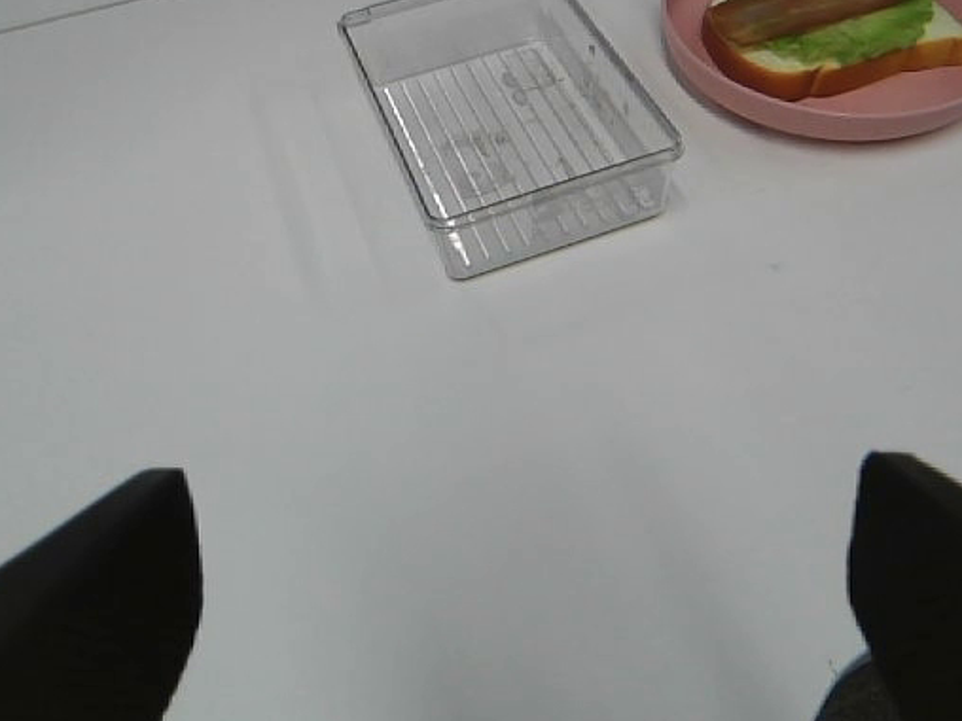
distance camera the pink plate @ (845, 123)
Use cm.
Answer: 49.8 centimeters.
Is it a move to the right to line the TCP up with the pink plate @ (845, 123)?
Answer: Yes.
